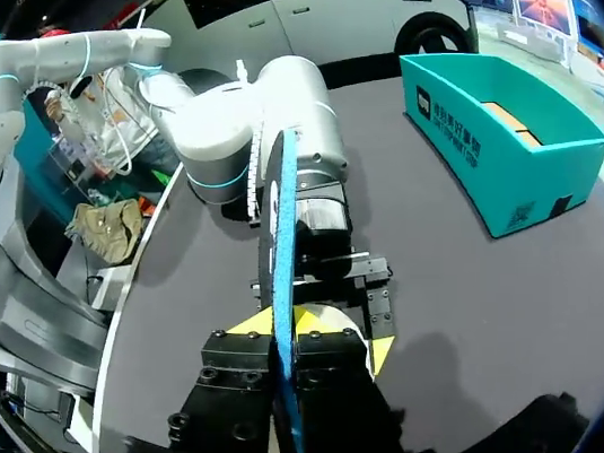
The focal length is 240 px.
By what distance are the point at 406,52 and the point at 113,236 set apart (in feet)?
10.20

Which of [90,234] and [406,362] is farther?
[90,234]

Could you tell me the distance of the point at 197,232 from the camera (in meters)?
0.42

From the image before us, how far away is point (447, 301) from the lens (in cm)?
22.4

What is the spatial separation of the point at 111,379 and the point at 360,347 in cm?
44.5

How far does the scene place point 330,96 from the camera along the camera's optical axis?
2.129 ft

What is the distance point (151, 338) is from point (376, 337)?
32.6 centimetres

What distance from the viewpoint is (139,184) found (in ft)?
3.87

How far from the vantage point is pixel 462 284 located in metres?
0.23

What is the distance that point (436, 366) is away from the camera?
0.607 ft

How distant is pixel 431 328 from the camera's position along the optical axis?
213mm

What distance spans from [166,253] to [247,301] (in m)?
0.22

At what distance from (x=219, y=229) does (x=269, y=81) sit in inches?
10.18

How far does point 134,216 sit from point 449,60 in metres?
1.89

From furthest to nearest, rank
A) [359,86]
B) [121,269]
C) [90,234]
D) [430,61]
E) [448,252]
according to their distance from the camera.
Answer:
[90,234] > [121,269] > [359,86] > [430,61] > [448,252]

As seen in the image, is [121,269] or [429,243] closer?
[429,243]

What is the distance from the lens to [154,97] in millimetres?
333

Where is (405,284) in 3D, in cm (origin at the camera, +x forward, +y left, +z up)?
(25.5, -12.1, -6.7)

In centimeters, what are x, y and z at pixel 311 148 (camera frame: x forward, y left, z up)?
(21.7, -0.9, 7.3)

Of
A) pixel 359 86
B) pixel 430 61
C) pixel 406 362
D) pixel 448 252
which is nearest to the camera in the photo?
pixel 406 362

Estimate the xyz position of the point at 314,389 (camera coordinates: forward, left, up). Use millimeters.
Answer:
(65, -5, -53)

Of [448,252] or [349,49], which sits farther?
[349,49]

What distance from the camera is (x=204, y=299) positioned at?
0.32 meters
